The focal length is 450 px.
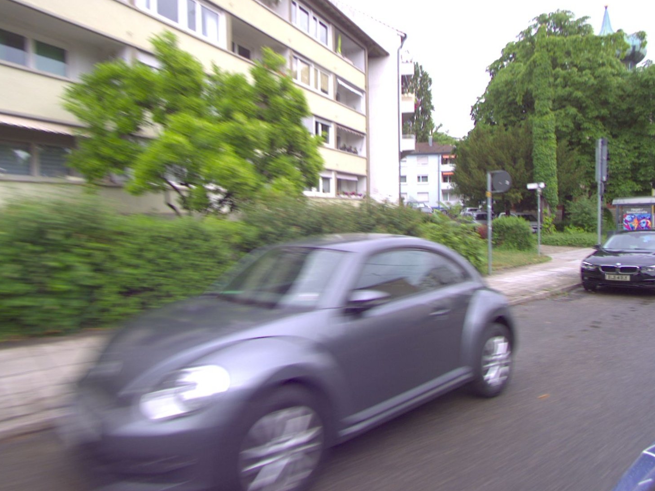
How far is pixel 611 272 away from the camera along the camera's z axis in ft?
33.6

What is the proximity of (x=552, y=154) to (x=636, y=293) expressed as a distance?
59.4 ft

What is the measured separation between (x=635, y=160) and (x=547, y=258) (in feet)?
61.4

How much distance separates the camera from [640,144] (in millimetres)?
30448

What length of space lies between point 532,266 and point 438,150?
59.2 meters

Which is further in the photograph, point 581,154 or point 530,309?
point 581,154

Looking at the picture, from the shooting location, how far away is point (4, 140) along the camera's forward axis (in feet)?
39.1

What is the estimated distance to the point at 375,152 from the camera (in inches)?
1285

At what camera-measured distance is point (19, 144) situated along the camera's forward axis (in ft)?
40.2

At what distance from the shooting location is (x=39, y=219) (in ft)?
17.5

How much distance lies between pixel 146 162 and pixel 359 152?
22.9 meters

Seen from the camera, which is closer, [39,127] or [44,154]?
[39,127]

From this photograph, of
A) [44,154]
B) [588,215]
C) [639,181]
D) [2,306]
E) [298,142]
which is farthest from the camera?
[639,181]

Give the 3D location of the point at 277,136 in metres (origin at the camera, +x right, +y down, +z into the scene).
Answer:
(-1.43, -2.97, 12.46)

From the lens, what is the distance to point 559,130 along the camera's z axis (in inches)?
1236

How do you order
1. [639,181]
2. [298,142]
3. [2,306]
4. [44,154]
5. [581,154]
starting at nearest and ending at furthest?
1. [2,306]
2. [298,142]
3. [44,154]
4. [581,154]
5. [639,181]

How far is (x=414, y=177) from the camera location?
235ft

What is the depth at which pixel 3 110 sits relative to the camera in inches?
409

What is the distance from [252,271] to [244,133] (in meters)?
5.99

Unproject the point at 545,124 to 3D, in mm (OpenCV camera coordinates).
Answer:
(12525, -6730, 26374)

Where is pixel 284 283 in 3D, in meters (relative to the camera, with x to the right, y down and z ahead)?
(-0.42, 0.36, 4.36)

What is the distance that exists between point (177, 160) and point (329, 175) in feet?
57.7

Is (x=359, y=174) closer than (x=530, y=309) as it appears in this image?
No
